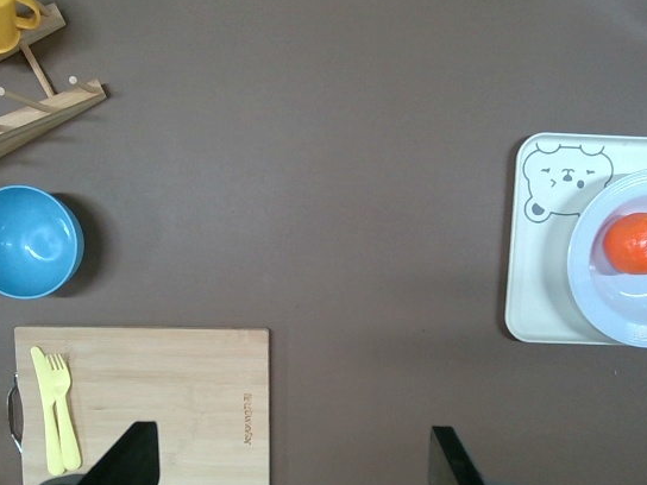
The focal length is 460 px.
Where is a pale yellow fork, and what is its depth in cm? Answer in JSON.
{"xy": [60, 378], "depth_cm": 59.4}
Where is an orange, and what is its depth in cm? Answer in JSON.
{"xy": [641, 243], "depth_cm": 54.0}
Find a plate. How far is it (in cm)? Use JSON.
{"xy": [644, 310], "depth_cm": 59.6}
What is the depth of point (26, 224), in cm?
57.4
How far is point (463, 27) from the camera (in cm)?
57.0
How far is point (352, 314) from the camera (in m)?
0.60
